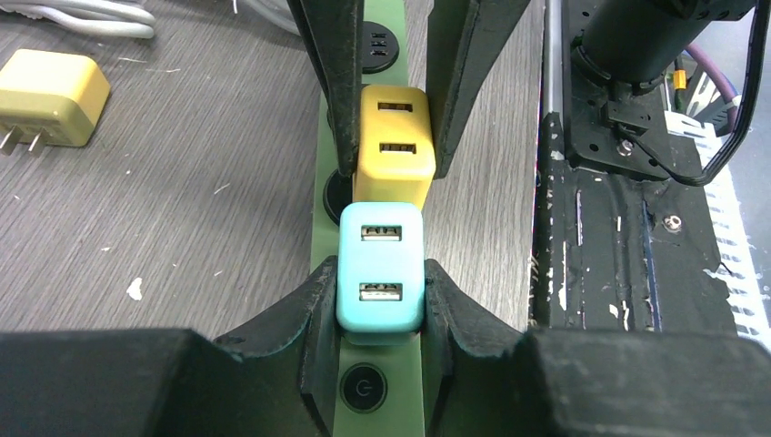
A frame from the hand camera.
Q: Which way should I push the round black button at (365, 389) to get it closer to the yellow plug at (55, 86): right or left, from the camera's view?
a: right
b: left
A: b
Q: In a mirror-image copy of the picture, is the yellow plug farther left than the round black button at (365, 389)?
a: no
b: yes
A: a
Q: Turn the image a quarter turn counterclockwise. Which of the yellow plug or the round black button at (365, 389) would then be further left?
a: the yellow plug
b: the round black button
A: a
